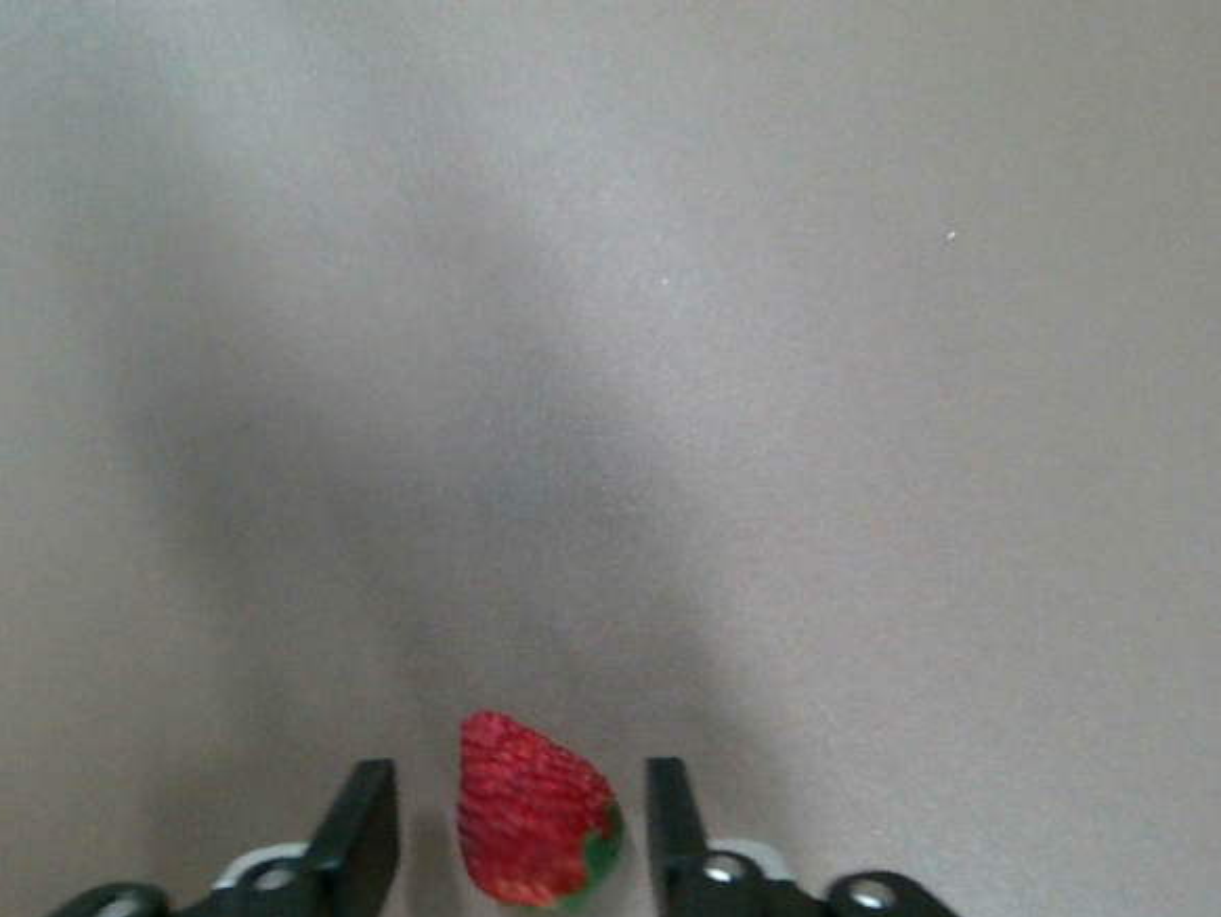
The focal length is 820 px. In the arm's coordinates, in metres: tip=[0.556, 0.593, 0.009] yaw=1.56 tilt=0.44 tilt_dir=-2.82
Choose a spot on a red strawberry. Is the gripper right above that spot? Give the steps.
Red strawberry: pixel (538, 813)
Where the gripper would land: (520, 802)
Offset right in the picture ≈ 0.005 m
Offset up in the picture ≈ -0.001 m
Picture right, in the arm's axes = (cos(yaw), sin(yaw)) = (cos(1.56), sin(1.56)) = (0.011, 1.000)
Picture up, in the arm's axes = (-sin(yaw), cos(yaw)) = (-1.000, 0.011)
Move = offset right · picture right + offset up · picture up = 0.005 · (0.011, 1.000) + (-0.001) · (-1.000, 0.011) = (0.001, 0.005) m
Goal = tip + move = (0.556, 0.593) + (0.001, 0.005) = (0.557, 0.598) m
Length of the move = √(0.001² + 0.005²) = 0.005 m
Lined up (within 0.02 m)? 0.005 < 0.02, so yes
